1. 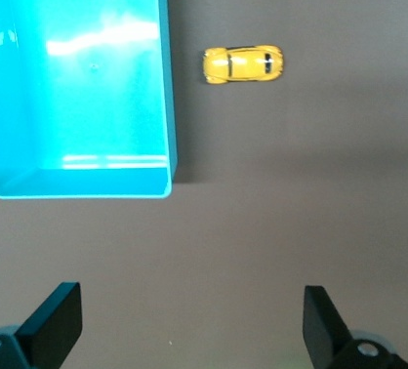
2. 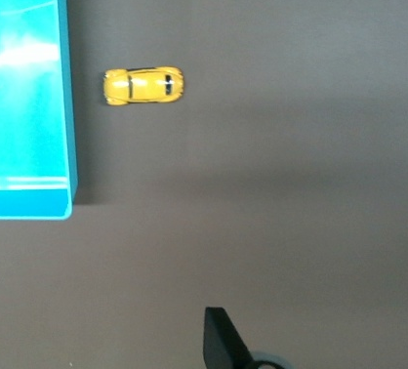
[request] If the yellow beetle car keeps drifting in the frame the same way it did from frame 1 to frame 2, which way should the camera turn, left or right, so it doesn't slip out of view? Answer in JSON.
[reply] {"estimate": "left"}
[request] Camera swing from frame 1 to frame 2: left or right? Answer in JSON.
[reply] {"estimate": "right"}
